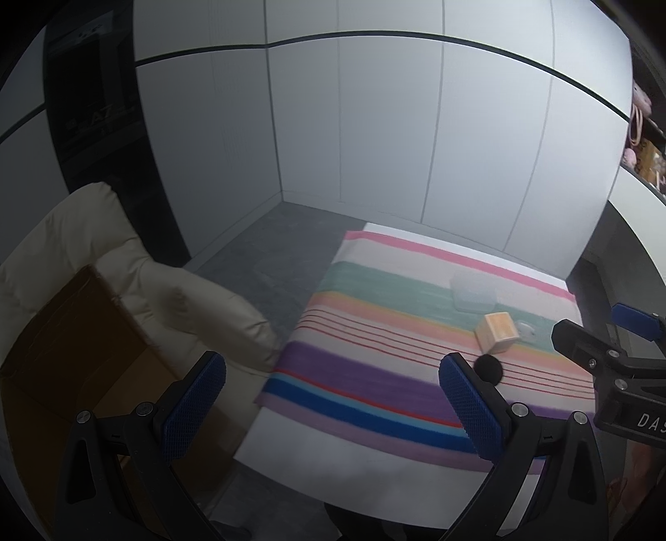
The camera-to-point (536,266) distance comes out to 102.9 cm.
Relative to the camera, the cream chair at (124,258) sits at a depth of 39.6 cm.
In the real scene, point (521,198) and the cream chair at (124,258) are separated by 141.4 cm, point to point.
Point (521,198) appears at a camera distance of 88.0 cm.
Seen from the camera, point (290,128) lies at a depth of 123.2 cm.
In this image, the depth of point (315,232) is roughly 135.4 cm.
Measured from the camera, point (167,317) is 41.2 cm away.
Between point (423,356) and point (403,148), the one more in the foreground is point (423,356).
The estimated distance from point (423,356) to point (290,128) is 135.7 cm.
